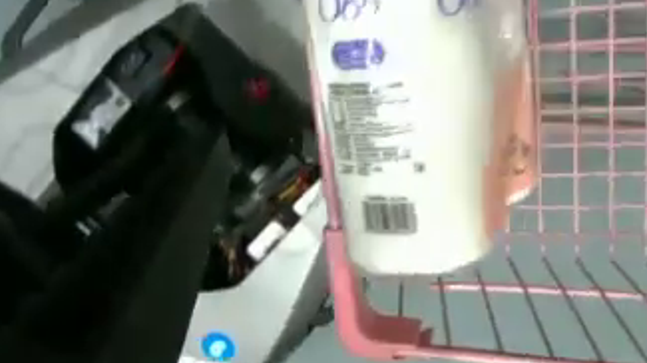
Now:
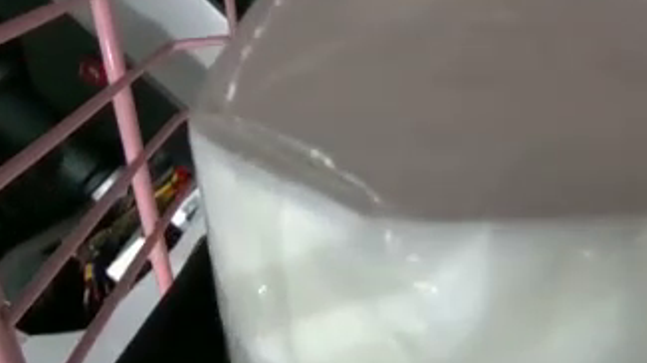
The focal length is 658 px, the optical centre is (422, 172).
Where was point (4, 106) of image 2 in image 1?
[190, 120]
